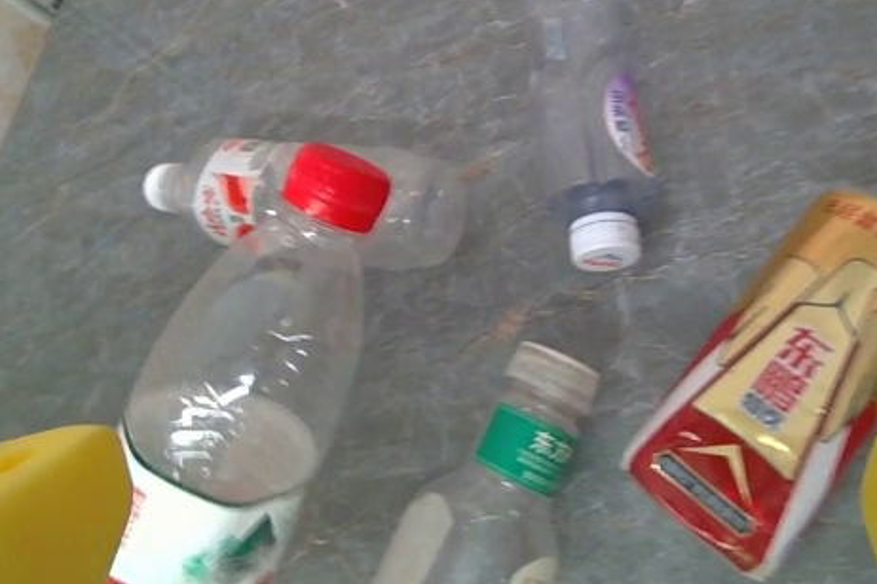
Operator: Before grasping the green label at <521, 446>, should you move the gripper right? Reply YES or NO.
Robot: YES
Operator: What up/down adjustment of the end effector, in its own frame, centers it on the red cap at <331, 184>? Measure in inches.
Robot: down by 1.1 inches
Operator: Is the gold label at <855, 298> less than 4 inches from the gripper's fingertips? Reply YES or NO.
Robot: NO
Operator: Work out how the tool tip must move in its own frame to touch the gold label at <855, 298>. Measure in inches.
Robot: right by 5.1 inches; down by 3.1 inches; forward by 5.9 inches
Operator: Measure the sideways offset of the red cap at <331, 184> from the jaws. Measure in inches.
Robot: left by 2.0 inches
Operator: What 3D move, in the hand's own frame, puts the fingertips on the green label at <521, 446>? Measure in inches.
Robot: right by 0.4 inches; down by 6.4 inches; forward by 6.4 inches
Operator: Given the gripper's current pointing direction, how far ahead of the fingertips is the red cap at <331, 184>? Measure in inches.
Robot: 5.5 inches
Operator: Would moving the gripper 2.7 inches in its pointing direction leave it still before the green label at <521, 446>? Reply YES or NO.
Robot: YES
